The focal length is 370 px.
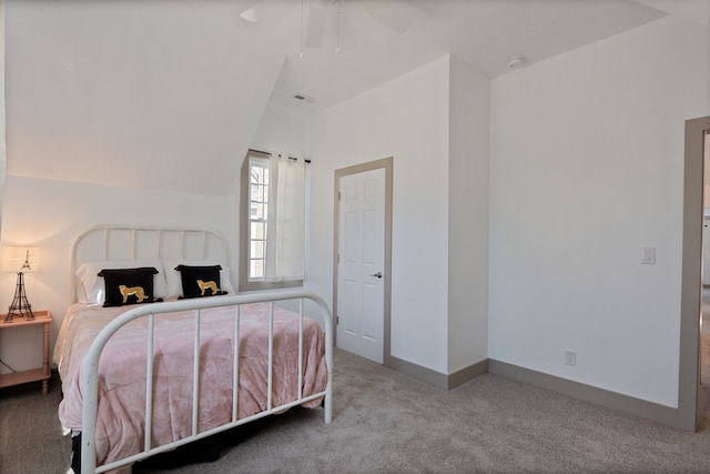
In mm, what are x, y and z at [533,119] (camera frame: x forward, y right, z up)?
(3180, 1542, 1018)

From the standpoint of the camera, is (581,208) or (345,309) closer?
(581,208)

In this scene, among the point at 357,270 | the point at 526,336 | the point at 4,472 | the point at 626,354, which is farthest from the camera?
the point at 357,270

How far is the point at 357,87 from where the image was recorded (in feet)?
12.1

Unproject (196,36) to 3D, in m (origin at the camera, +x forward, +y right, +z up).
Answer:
(2.76, -1.19, 1.51)

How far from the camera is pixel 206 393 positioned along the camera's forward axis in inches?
75.3

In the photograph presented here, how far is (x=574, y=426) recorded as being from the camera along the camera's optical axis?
2.39m

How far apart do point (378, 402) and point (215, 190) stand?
2.65 meters

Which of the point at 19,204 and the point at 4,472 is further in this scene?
the point at 19,204

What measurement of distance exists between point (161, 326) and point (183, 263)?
4.67 ft

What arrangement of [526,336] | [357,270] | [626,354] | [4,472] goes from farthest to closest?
[357,270] > [526,336] > [626,354] > [4,472]

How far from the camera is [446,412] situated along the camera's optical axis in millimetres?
2564

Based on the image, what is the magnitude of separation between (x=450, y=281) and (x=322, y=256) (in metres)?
1.74

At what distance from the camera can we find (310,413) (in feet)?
8.13

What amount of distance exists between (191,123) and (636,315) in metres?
3.89

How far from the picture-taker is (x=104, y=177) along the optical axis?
10.8ft

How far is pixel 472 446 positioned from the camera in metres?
2.13

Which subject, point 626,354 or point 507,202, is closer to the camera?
point 626,354

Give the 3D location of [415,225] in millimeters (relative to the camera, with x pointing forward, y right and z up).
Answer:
(3295, 543, 100)

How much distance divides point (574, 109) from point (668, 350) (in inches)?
73.9

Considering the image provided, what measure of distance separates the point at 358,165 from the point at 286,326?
207 centimetres

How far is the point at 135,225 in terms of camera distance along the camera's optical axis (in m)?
3.44

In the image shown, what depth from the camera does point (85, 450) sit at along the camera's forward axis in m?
1.51
